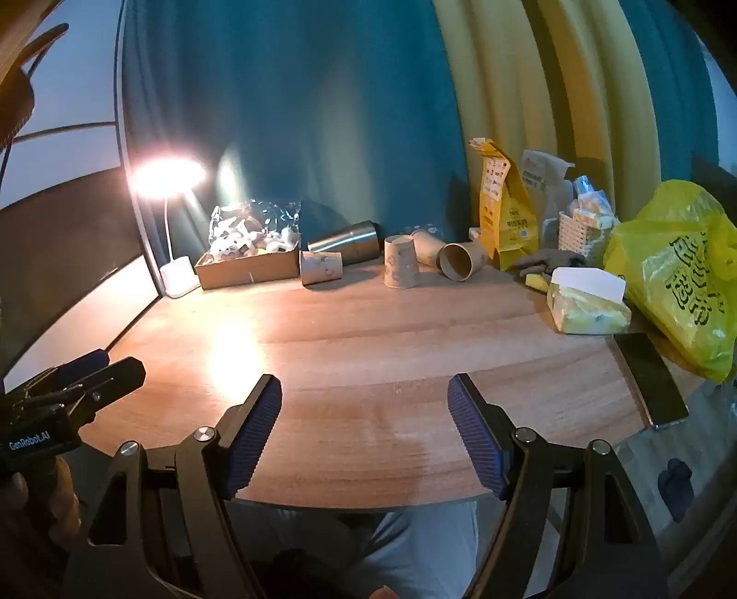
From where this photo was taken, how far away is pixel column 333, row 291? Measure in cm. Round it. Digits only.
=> 54
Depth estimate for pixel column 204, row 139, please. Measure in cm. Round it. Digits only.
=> 53
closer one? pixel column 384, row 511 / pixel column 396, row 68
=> pixel column 384, row 511
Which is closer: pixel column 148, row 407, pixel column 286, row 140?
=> pixel column 148, row 407
